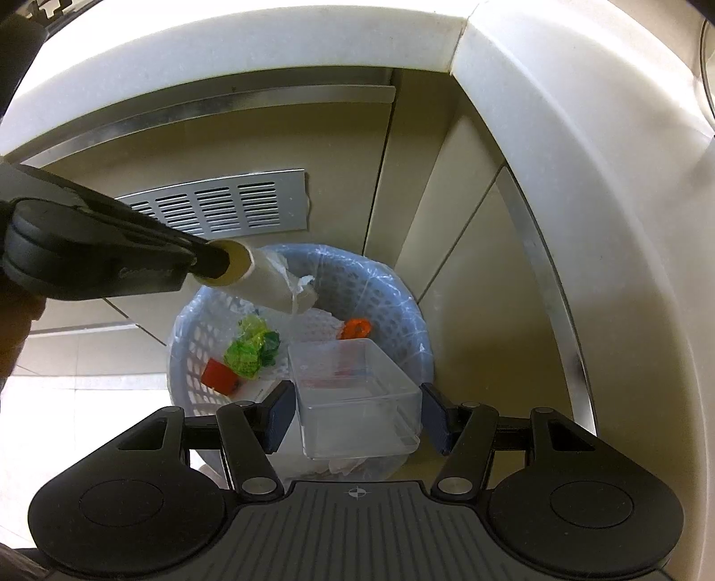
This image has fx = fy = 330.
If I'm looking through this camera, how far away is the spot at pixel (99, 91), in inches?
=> 4.6 inches.
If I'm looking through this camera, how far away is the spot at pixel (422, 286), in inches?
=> 12.1 inches.
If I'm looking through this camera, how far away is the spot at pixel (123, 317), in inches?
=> 17.7 inches.
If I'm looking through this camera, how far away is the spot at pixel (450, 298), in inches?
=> 9.6 inches.
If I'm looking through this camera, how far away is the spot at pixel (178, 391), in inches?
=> 11.2 inches.
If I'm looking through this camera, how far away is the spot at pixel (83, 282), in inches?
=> 3.2 inches.
